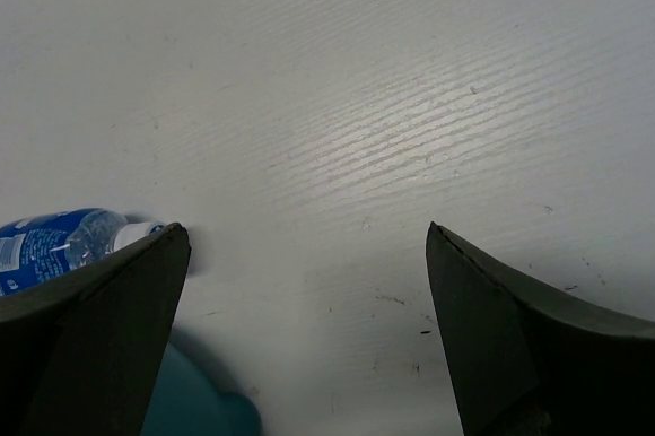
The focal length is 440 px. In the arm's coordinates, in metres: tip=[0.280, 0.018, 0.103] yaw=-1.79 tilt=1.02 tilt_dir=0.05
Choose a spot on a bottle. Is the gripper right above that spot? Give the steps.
Bottle: pixel (10, 258)
Going straight down, the gripper lands at: (382, 229)
Error right in the picture ≈ -0.204 m
Error up in the picture ≈ -0.019 m
Picture right, in the arm's axes = (cos(yaw), sin(yaw)) = (cos(-1.79), sin(-1.79)) = (-0.217, -0.976)
Picture up, in the arm's axes = (-sin(yaw), cos(yaw)) = (0.976, -0.217)
Move = error right · picture right + error up · picture up = -0.204 · (-0.217, -0.976) + (-0.019) · (0.976, -0.217) = (0.026, 0.203) m
Target = tip + move = (0.280, 0.018) + (0.026, 0.203) = (0.306, 0.221) m
Length of the move = √(0.026² + 0.203²) = 0.205 m
Lined up (within 0.02 m)? 0.205 ≥ 0.02, so no
